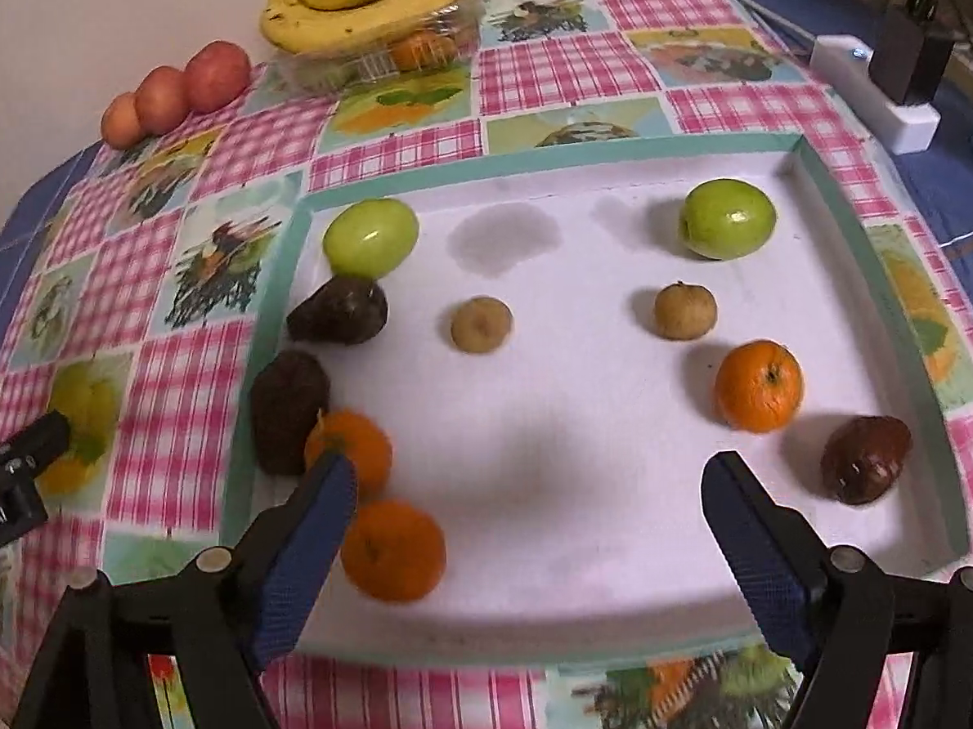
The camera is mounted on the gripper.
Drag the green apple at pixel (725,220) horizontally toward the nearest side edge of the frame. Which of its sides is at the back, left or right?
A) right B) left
B

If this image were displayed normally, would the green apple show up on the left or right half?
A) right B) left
A

